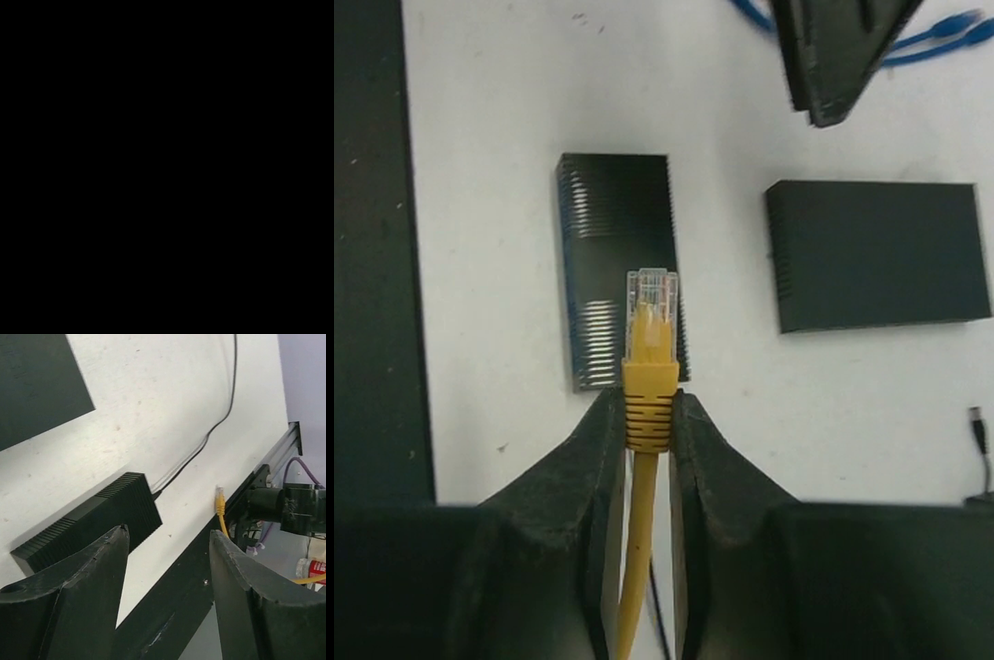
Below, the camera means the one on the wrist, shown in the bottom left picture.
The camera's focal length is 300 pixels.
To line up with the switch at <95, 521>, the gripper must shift left.
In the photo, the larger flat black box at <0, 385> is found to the left of the gripper.
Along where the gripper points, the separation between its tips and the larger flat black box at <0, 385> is 10.3 centimetres.
